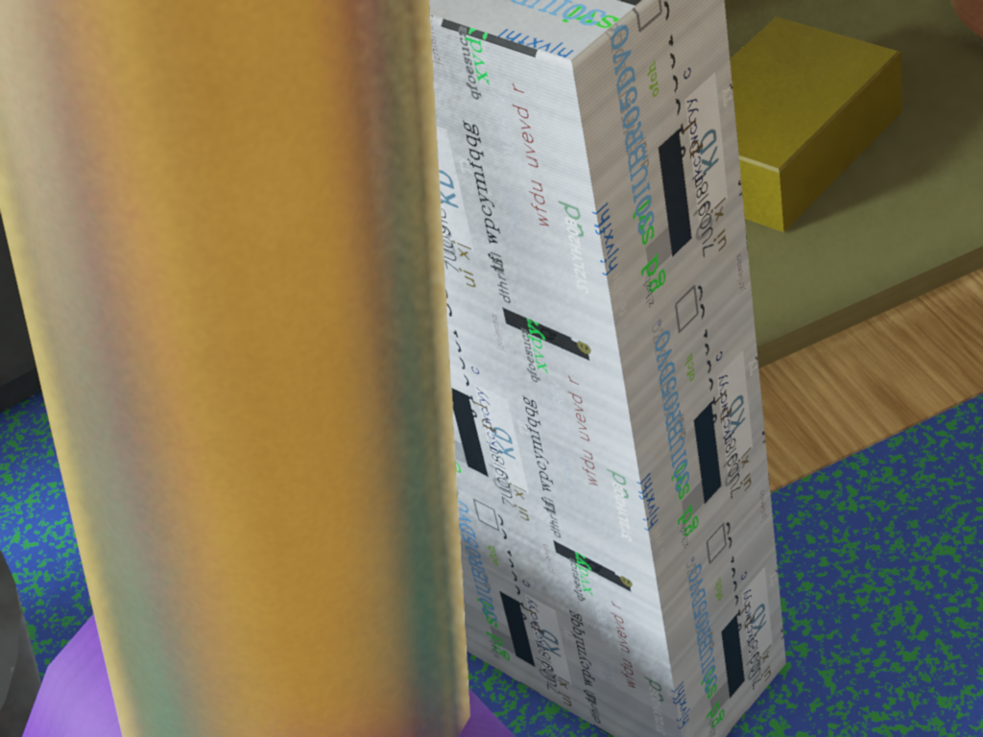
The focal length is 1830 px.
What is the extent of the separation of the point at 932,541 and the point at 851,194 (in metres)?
0.120

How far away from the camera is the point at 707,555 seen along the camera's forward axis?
35.2 centimetres

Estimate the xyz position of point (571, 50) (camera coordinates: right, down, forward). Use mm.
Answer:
(12, -46, 264)

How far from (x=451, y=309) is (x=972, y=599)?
0.153 m

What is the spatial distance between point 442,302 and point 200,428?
2.9 centimetres

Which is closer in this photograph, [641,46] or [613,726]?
[641,46]

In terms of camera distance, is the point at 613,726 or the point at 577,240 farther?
the point at 613,726

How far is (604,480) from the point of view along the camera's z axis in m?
0.329

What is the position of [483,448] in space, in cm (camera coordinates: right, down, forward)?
(-0.2, 1.5, 35.2)

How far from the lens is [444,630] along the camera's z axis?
7.67 inches

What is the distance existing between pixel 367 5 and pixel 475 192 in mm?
152

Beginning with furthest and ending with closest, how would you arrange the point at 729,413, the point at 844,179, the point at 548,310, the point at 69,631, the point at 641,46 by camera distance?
the point at 844,179 > the point at 69,631 > the point at 729,413 > the point at 548,310 > the point at 641,46

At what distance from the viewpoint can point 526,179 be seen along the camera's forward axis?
0.286 m

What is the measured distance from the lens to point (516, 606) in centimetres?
38.6

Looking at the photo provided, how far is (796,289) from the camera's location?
47.8 cm

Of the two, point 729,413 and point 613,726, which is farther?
point 613,726

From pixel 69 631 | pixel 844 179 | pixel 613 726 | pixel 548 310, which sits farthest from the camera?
pixel 844 179

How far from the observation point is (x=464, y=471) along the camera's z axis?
36.3cm

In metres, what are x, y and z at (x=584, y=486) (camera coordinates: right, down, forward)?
(0.017, 0.022, 0.335)

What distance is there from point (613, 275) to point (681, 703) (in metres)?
0.114

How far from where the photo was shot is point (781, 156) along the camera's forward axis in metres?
0.484

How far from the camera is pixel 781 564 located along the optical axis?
1.389ft

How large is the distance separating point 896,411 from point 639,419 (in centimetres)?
15.7
